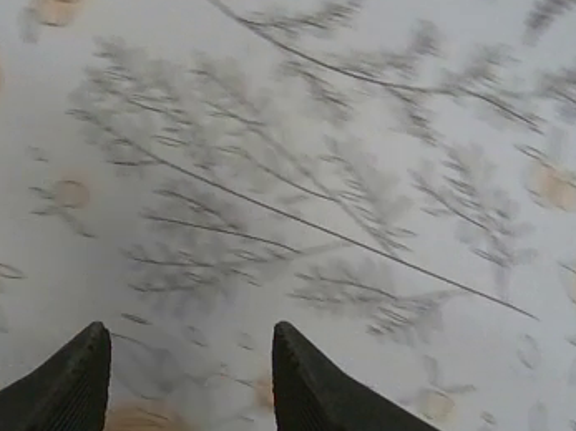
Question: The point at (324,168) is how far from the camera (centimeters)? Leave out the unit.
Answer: 19.6

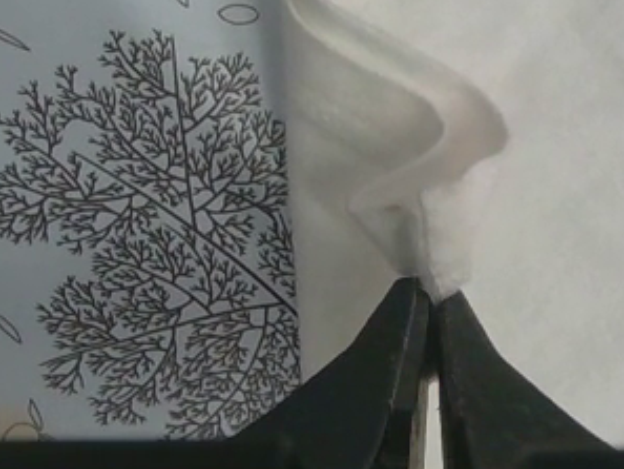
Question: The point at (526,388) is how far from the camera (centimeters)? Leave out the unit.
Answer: 9.3

